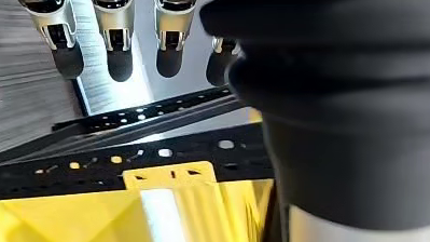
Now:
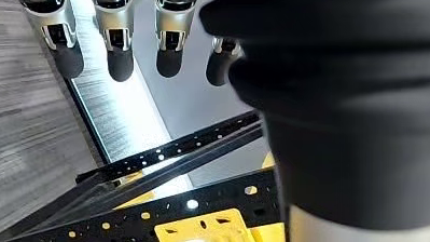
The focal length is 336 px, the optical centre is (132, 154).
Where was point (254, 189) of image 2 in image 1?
[230, 144]
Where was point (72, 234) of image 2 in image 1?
[39, 172]
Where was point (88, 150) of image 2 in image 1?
[69, 100]
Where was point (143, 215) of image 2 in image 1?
[114, 159]
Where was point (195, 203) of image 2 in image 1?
[168, 152]
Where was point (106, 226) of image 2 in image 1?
[74, 166]
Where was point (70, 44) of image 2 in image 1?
on the gripper
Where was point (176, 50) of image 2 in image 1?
on the gripper
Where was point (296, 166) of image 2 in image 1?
on the gripper
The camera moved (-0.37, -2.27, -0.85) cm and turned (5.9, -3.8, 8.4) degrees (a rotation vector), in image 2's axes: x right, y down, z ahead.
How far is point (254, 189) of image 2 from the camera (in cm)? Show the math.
Match in image 1: (230, 144)
Lens distortion: small
Corrected for the turn = (230, 144) rotated by (-5.9, 3.8, -8.4) degrees = (255, 162)
Disparity in y = 162 − 189 = -27 px
Pixels from centre = 162 − 154 = 8 px
Depth = (focal length × move down − pixels from centre × move ahead) / disparity = (336 × (-2.27) − 8 × (-0.85)) / (-27) = (-762.72 − (-6.8)) / (-27) = -755.92 / (-27) = 28.0 cm
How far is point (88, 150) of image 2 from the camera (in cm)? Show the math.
Match in image 1: (69, 100)
Lens distortion: small
Corrected for the turn = (69, 100) rotated by (-5.9, 3.8, -8.4) degrees = (88, 143)
Disparity in y = 143 − 150 = -7 px, too small to triangulate
Depth by eye ≈ 115.3 cm
